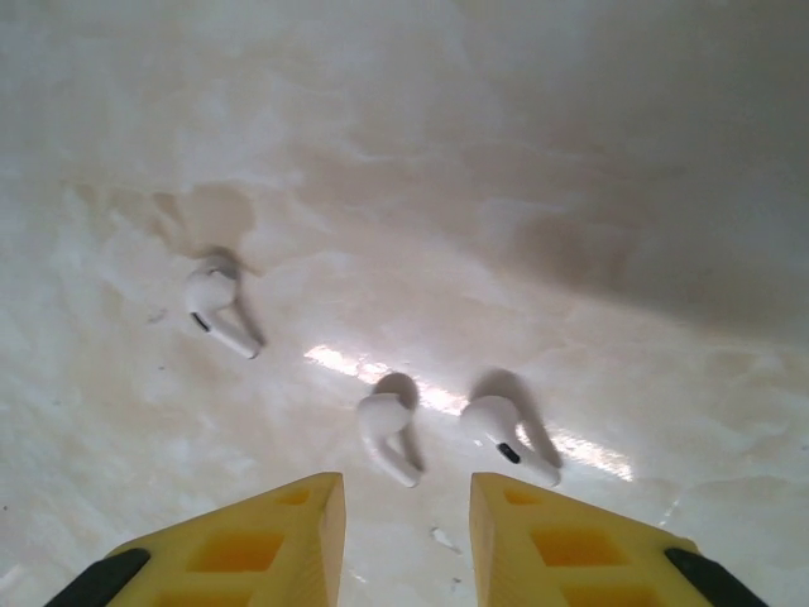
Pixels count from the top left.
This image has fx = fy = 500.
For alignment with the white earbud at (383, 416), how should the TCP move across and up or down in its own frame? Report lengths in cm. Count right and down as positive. (-0.7, 2.1)
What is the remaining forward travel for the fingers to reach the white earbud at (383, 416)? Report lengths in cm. 5.1
